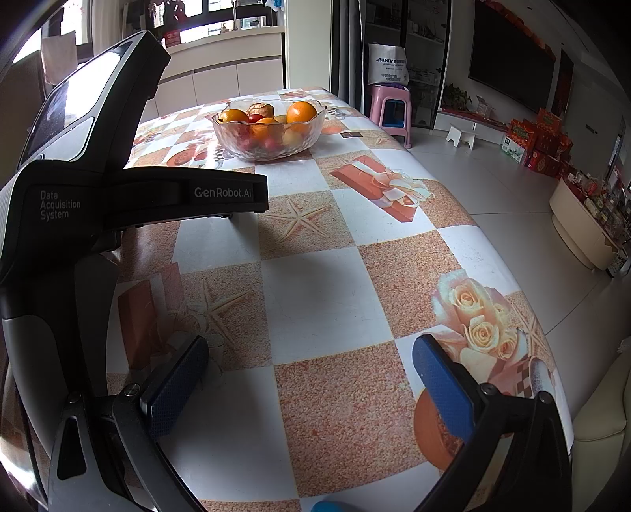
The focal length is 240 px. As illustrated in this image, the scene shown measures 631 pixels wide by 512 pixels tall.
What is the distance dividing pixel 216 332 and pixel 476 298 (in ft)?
0.499

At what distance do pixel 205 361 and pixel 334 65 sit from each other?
161.1 centimetres

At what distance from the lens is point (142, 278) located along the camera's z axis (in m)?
0.138

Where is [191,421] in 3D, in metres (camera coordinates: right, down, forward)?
(-0.056, 0.072, 0.088)

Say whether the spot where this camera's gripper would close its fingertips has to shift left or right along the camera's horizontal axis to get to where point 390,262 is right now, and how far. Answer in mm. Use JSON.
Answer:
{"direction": "right", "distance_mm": 49}

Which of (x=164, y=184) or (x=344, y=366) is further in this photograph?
(x=344, y=366)

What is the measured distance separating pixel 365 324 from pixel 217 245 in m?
0.109

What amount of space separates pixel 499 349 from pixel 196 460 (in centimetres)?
16.6

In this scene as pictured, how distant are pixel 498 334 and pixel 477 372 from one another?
0.029m

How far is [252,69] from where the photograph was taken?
43.03 inches

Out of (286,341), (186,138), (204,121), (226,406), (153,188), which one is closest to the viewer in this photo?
(153,188)

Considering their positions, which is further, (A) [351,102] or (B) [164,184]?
(A) [351,102]

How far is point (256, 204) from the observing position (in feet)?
0.390

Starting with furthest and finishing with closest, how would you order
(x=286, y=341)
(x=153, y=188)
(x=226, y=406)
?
(x=286, y=341)
(x=226, y=406)
(x=153, y=188)

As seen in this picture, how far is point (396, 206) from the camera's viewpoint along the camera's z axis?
17.9cm

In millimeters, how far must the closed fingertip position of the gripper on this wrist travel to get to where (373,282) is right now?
47

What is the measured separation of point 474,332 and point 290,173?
198 mm

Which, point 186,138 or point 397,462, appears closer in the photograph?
point 397,462

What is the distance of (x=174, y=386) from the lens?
0.075 meters

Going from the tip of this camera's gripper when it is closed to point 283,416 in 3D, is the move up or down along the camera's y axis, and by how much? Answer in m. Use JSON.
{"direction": "down", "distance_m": 0.029}

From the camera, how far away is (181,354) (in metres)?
0.088

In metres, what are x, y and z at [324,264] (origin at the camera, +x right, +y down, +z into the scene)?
(0.009, -0.003, 0.146)

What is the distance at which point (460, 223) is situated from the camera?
16.3cm

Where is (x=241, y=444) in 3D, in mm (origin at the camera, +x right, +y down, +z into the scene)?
(-30, 77, 83)

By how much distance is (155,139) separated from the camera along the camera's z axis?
0.332 metres

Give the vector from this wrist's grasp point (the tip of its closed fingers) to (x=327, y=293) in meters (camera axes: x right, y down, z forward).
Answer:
(0.009, -0.023, 0.004)

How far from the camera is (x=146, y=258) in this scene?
14.9 cm
